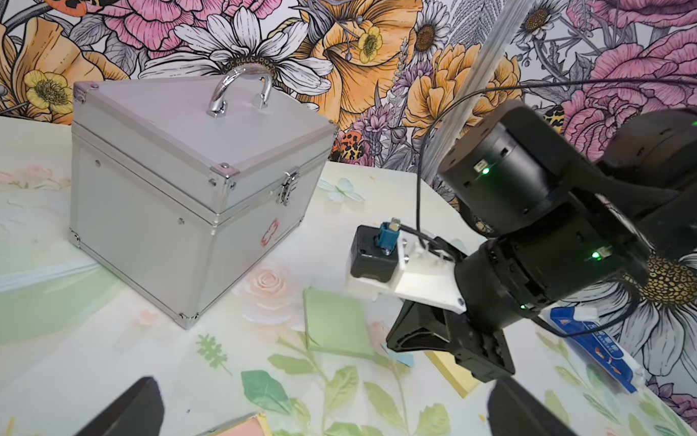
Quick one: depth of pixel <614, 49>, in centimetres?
Approximately 67.5 cm.

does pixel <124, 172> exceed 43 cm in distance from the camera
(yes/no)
no

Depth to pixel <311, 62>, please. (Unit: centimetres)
I'd say 63.6 cm.

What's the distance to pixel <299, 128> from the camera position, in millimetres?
384 mm, roughly.

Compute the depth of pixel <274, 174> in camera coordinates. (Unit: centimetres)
It's roughly 32.5 cm from the lens.

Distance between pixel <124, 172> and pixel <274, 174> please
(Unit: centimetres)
Just about 12.6 cm.

